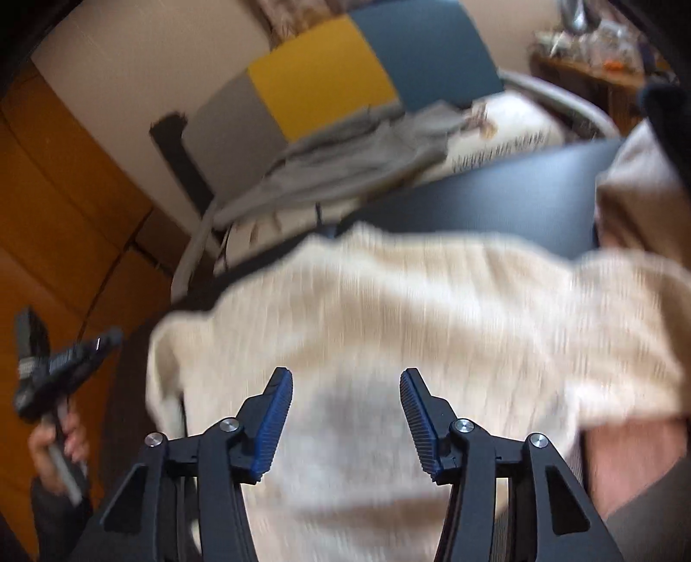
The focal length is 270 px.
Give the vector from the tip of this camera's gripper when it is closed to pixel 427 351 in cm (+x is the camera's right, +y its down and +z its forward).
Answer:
(6.3, 0.0, 6.5)

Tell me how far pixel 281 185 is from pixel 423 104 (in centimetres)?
47.6

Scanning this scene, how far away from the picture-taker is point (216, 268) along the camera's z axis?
703mm

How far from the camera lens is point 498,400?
0.497 ft

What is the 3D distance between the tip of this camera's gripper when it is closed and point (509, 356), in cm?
12.4

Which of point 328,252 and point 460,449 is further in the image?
point 328,252

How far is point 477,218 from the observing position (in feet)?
0.81

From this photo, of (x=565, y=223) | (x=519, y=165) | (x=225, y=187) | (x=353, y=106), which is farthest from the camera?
(x=225, y=187)

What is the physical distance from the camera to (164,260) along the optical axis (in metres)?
1.09

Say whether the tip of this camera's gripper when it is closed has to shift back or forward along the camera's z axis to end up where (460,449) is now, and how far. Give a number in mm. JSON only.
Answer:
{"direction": "back", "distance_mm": 60}

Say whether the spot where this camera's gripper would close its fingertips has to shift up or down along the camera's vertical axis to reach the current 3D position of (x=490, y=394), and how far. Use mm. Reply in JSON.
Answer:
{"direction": "down", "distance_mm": 26}

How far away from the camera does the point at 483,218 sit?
24.3 cm

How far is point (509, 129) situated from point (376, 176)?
13.93 inches

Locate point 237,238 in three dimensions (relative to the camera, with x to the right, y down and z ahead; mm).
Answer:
(-304, -184, 694)

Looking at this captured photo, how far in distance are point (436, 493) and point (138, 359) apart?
0.67 meters

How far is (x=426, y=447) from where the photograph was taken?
77mm

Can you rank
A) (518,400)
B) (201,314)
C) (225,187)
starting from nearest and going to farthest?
1. (518,400)
2. (201,314)
3. (225,187)

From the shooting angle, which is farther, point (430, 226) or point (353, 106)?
point (353, 106)

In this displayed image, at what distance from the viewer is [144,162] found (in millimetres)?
930

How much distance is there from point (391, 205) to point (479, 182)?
0.12 m

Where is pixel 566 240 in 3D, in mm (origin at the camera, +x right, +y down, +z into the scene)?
(208, -60, 179)

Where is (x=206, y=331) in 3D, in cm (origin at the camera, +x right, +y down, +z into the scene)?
(-18.9, 3.8, 32.9)

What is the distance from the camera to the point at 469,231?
0.24 m

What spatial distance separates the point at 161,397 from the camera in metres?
0.27

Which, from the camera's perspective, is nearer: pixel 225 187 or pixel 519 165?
pixel 519 165

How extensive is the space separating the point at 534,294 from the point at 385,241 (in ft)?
0.48

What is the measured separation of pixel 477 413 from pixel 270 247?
0.38 metres
